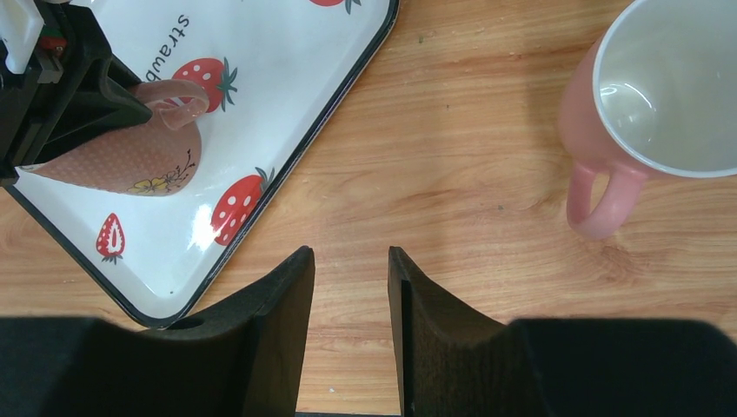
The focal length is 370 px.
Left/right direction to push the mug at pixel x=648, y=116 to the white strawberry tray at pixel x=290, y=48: left.
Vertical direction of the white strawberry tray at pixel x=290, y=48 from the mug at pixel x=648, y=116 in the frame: up
